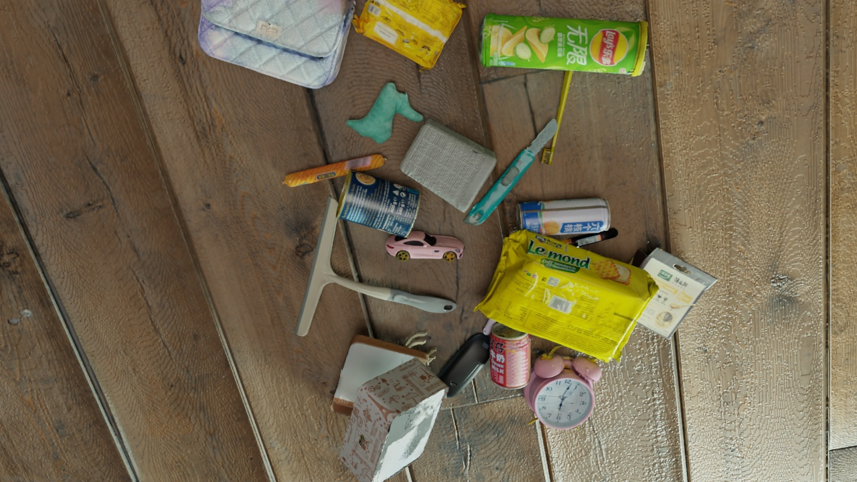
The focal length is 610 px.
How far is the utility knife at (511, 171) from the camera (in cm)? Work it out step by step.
Edge pixels: (556, 123), (469, 224)
Real size across the line of sight ~ 20.1 cm
Apparent size = sqrt((556 - 469)**2 + (224 - 123)**2) = 133 px
Distance = focal length * real size / apparent size = 610 * 20.1 / 133 = 92.2 cm
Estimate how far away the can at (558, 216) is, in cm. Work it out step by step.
Edge pixels: (518, 220), (610, 214)
Real size across the line of sight ~ 13.9 cm
Apparent size = sqrt((610 - 518)**2 + (220 - 214)**2) = 92 px
Distance = focal length * real size / apparent size = 610 * 13.9 / 92 = 92.2 cm
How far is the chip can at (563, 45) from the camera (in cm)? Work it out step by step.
Edge pixels: (479, 41), (646, 49)
Real size across the line of sight ~ 22.7 cm
Apparent size = sqrt((646 - 479)**2 + (49 - 41)**2) = 167 px
Distance = focal length * real size / apparent size = 610 * 22.7 / 167 = 82.9 cm
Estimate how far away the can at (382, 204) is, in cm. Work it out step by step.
Edge pixels: (340, 193), (417, 216)
Real size across the line of sight ~ 11.9 cm
Apparent size = sqrt((417 - 340)**2 + (216 - 193)**2) = 80 px
Distance = focal length * real size / apparent size = 610 * 11.9 / 80 = 90.7 cm
